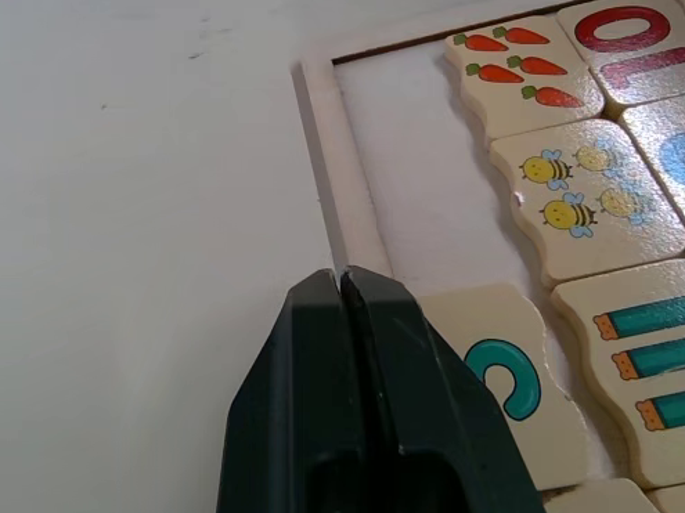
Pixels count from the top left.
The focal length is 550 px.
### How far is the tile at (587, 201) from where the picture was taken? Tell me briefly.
I'd estimate 11.0 centimetres.

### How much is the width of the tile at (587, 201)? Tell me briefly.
Approximately 2.8 centimetres.

